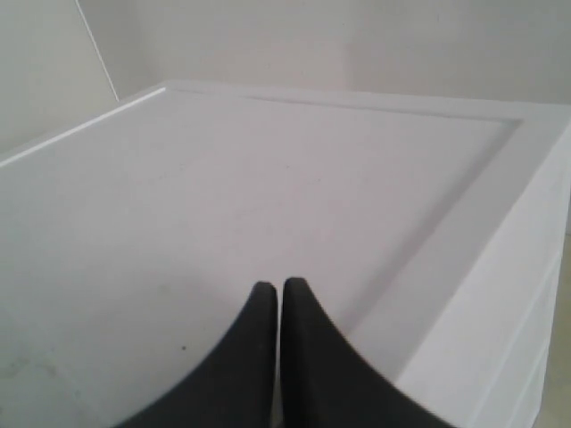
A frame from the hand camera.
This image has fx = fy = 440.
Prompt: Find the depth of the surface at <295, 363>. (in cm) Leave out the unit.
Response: 8.6

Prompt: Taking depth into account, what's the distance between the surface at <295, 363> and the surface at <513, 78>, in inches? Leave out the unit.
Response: 17.2

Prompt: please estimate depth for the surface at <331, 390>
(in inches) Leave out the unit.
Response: 2.7

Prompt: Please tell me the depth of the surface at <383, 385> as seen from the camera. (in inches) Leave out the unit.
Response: 2.8

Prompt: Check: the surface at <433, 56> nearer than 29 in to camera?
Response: Yes.

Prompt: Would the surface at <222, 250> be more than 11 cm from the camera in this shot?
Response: Yes.

